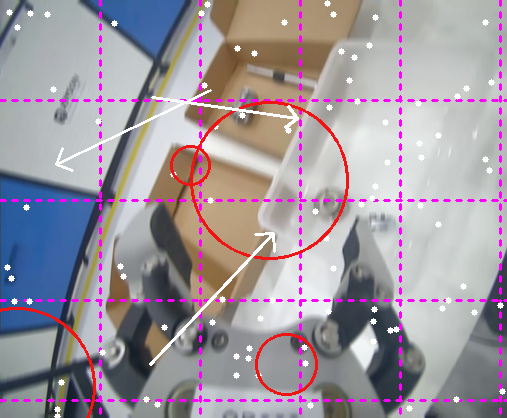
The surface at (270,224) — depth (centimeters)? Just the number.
27.2
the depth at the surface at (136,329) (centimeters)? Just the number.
7.2
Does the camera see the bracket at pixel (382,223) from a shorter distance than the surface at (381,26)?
yep
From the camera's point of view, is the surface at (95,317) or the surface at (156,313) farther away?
surface at (95,317)
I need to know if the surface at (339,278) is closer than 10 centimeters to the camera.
nope
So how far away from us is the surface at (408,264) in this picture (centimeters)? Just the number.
24.6
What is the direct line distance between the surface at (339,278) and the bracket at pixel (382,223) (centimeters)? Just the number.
10.1
